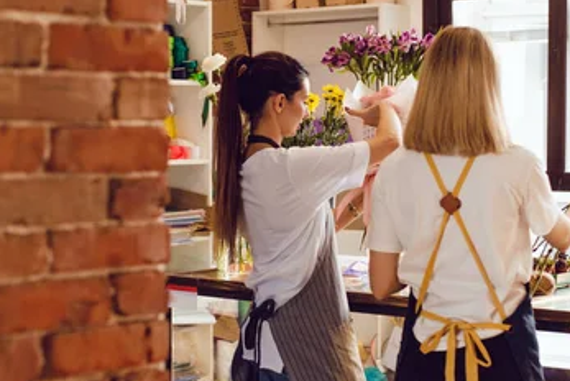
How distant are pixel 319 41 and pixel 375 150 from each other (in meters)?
3.59

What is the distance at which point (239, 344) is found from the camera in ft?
9.94

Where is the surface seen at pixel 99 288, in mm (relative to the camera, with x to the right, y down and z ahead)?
(-228, 120, 1486)

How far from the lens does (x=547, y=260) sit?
132 inches

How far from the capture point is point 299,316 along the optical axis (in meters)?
2.86

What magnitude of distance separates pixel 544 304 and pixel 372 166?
56 cm

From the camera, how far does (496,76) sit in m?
2.59

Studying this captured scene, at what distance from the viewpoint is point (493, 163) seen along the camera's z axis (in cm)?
250

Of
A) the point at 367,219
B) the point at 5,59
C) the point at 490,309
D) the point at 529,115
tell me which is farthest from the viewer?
the point at 529,115

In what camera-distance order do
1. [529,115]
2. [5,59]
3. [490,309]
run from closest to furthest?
[5,59]
[490,309]
[529,115]

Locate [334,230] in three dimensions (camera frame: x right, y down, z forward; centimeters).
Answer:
(12, 10, 300)

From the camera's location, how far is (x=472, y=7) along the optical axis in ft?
19.9

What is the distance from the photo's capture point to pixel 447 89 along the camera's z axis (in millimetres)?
2546

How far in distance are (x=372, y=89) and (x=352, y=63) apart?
10 cm

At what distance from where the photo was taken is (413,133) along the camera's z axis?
2.57 meters

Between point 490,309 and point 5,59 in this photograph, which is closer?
point 5,59

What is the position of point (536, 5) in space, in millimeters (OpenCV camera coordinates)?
(1192, -876, 5809)

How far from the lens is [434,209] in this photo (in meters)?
2.54

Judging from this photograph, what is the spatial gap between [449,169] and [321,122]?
120 cm

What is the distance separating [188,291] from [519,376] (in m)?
1.16

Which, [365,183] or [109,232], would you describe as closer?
[109,232]

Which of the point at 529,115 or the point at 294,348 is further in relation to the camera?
the point at 529,115

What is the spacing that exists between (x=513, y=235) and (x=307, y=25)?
13.4 feet
